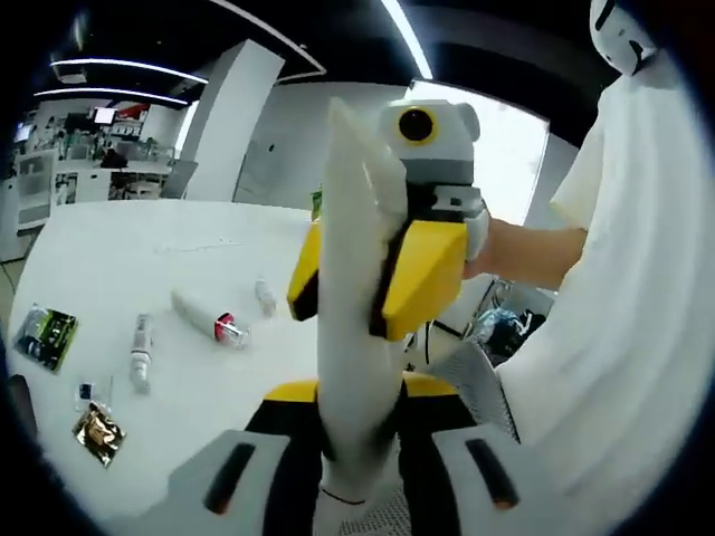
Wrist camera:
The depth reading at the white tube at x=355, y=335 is 69 millimeters.
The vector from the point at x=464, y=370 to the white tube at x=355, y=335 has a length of 210 millimeters.
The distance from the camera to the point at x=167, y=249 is 469 millimeters.
